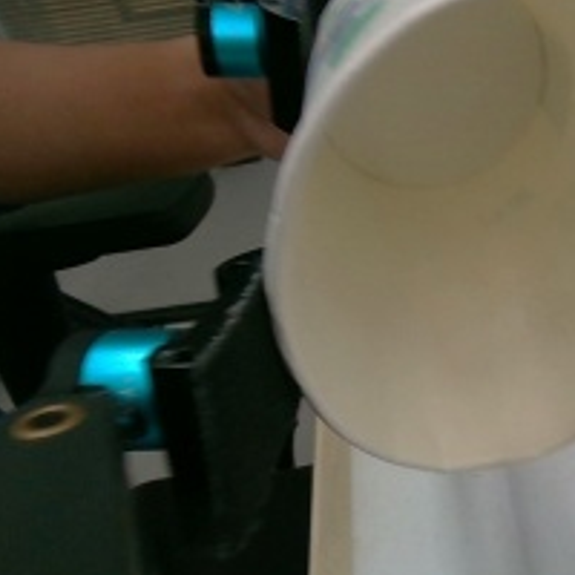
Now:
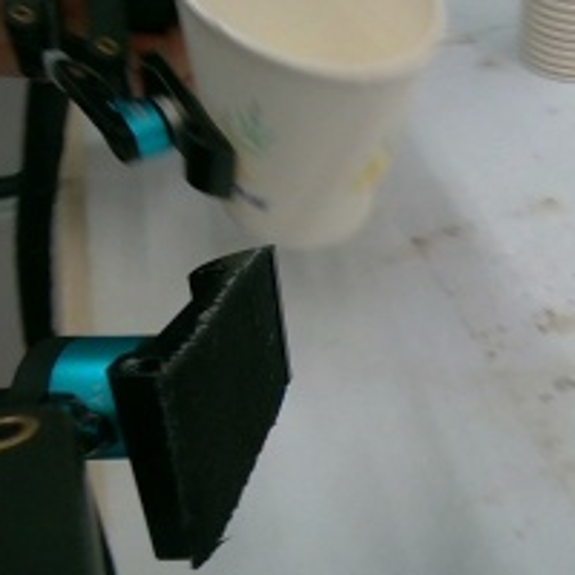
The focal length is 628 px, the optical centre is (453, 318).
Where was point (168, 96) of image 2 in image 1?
moved
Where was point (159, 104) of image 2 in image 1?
moved
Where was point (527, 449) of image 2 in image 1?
out of view
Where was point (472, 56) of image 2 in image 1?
out of view
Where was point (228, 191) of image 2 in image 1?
moved
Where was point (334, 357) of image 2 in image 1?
out of view
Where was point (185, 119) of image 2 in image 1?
moved
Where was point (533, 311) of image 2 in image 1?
out of view
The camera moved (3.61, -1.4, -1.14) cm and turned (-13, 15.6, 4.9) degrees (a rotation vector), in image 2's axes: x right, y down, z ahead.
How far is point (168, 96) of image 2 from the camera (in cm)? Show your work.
Same point in image 1: it moved, so can't triangulate
Depth by eye ≈ 17.7 cm
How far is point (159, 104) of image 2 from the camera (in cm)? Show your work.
Same point in image 1: it moved, so can't triangulate
Depth by eye ≈ 17.5 cm
